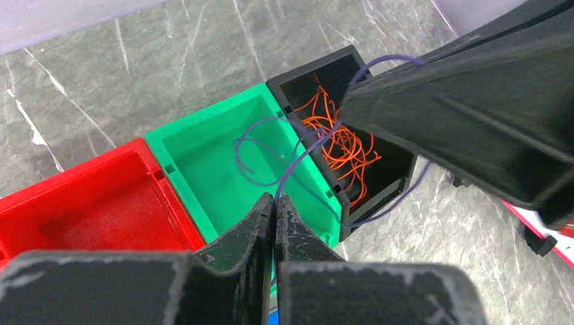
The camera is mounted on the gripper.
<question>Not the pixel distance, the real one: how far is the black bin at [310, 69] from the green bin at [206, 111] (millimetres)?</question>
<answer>roughly 117 mm</answer>
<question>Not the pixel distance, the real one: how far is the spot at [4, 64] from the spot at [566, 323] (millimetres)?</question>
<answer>roughly 783 mm</answer>
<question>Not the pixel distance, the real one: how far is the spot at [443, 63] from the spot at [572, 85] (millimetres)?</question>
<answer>roughly 39 mm</answer>
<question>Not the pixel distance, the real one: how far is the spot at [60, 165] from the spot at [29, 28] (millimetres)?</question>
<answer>roughly 136 mm</answer>
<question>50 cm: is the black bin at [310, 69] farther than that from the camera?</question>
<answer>No.</answer>
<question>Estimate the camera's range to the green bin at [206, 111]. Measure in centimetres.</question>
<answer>I'd estimate 28.0 cm.</answer>
